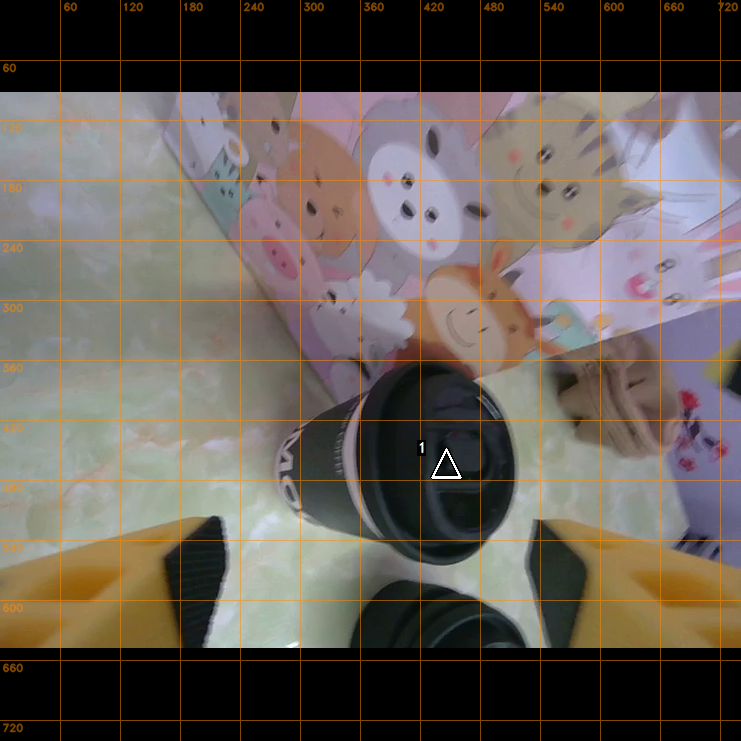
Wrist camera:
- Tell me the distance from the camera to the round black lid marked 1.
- ~0.180 m
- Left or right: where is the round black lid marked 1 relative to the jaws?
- right
